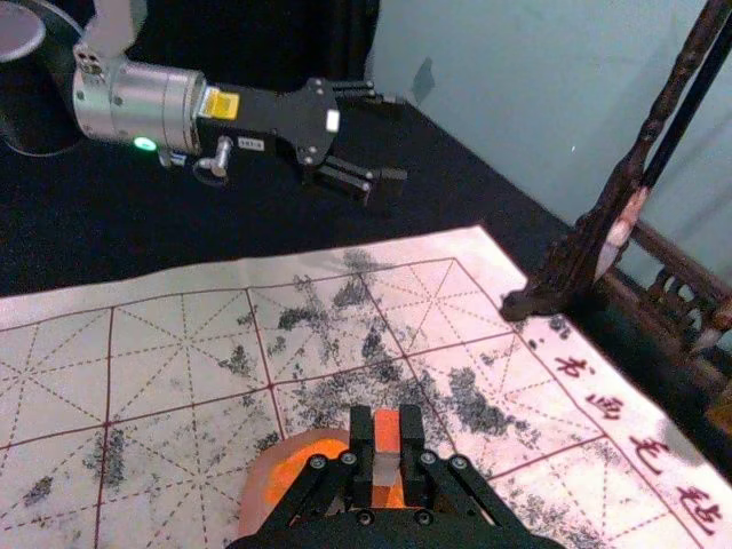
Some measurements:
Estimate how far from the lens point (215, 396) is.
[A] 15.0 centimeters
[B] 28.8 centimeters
[B] 28.8 centimeters
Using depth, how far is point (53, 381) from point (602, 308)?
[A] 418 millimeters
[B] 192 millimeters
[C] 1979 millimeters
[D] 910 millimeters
[A] 418 millimeters
